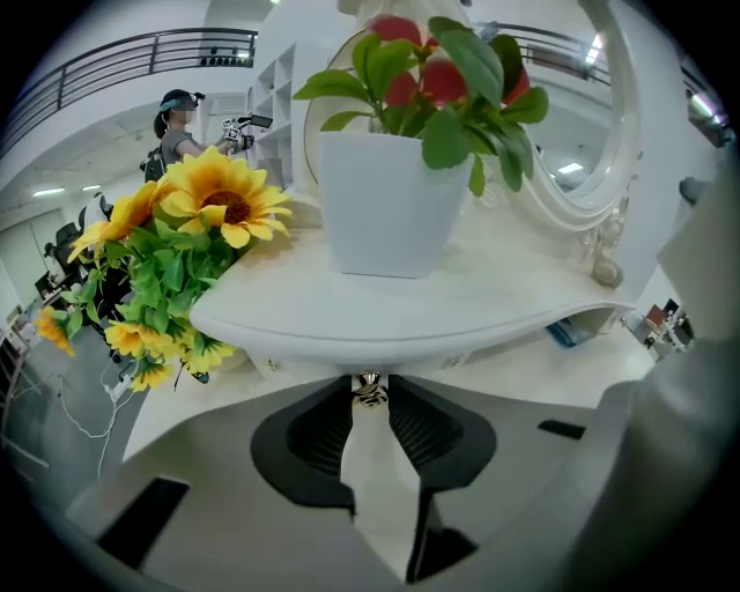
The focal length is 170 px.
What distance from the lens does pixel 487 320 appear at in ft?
0.242

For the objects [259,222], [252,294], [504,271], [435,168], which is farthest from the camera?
[504,271]

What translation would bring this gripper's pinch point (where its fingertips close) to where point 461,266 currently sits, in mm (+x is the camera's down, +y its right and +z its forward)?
(-73, 59, 8)

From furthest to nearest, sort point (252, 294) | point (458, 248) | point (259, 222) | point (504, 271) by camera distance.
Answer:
point (458, 248), point (504, 271), point (259, 222), point (252, 294)

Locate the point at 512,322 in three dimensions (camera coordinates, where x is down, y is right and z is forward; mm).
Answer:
(15, 74, 75)

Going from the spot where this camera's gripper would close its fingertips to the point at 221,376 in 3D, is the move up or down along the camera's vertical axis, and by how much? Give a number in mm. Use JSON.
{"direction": "down", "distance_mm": 22}

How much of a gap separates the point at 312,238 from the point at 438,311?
11.2 cm

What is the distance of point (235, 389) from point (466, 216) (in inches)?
10.96

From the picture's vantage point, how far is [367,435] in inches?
4.44

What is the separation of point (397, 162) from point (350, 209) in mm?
28

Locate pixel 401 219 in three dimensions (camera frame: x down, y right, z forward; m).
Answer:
(-0.033, 0.014, 0.073)

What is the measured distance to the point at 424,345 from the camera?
2.55 inches

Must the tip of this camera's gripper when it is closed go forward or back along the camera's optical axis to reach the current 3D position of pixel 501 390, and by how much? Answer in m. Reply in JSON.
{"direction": "forward", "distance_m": 0.030}

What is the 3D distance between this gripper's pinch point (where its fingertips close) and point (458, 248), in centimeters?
12.9

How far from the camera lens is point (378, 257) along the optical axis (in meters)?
0.088

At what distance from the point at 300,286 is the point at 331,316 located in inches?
1.08

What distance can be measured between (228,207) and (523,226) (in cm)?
30.5

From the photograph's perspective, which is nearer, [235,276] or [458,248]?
[235,276]

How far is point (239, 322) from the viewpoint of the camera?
0.063 meters

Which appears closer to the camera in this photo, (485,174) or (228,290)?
(228,290)

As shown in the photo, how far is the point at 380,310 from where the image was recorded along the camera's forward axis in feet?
0.248

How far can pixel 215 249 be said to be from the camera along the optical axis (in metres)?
0.084

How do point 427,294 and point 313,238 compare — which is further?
point 313,238

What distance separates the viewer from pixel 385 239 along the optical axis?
3.19 inches

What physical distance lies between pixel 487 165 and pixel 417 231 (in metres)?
0.143

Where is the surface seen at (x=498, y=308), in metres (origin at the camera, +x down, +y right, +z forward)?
(0.008, 0.070, 0.082)

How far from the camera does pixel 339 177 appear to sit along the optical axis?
0.207ft
